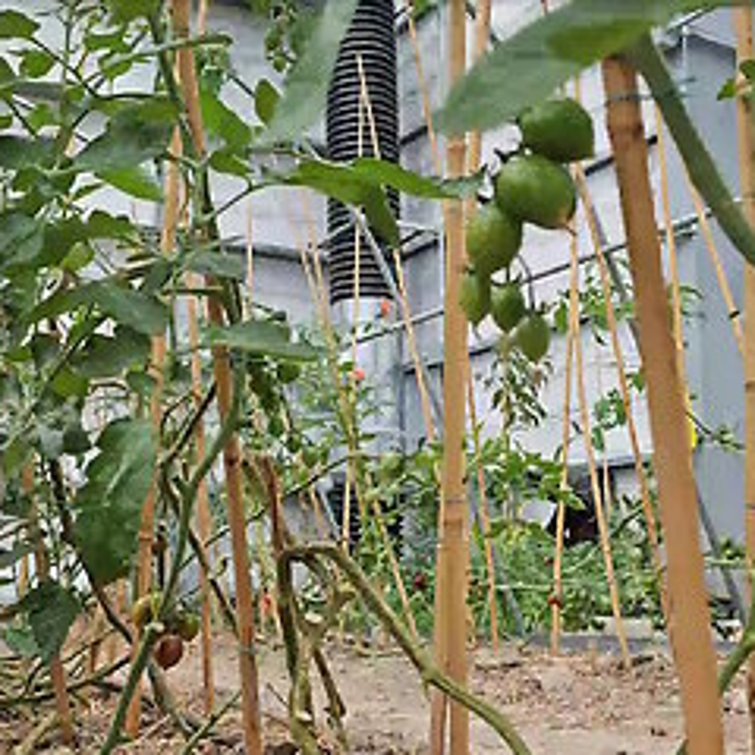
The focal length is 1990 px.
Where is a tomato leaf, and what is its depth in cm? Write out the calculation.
Pixel: (114, 498)
Edges: (95, 586), (130, 419)
Span in pixels = sqrt((130 - 95)^2 + (586 - 419)^2) = 171 px
Actual span ≈ 10.7 cm
Depth = focal length * actual span / span in pixels = 1990 * 10.7 / 171 = 124.5 cm
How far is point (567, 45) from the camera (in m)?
0.605
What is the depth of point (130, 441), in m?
1.275
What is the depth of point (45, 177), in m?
1.238
